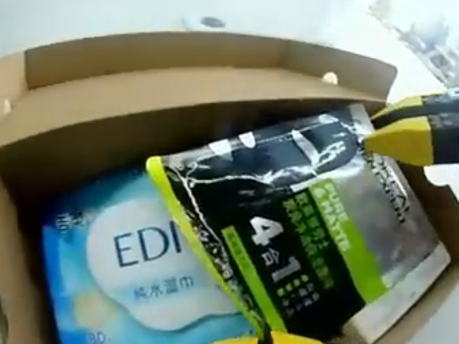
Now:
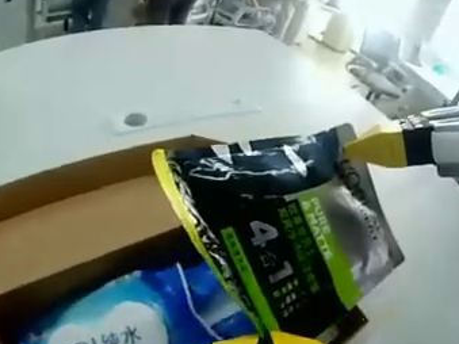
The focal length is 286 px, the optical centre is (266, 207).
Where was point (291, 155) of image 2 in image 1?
moved
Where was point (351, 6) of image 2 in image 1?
out of view
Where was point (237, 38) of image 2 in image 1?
out of view
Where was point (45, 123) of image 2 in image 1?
[107, 12]
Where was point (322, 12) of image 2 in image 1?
out of view
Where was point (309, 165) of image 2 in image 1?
moved
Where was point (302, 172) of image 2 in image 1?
moved
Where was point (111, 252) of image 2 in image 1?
[228, 103]
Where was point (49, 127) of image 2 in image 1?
[112, 16]
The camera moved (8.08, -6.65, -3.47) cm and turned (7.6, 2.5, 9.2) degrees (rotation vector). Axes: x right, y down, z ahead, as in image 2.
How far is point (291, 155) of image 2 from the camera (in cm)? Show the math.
Same point in image 1: it moved, so can't triangulate
Estimated depth ≈ 17.0 cm
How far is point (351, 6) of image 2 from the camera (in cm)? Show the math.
Same point in image 1: out of view, so can't triangulate
Estimated depth ≈ 362.3 cm
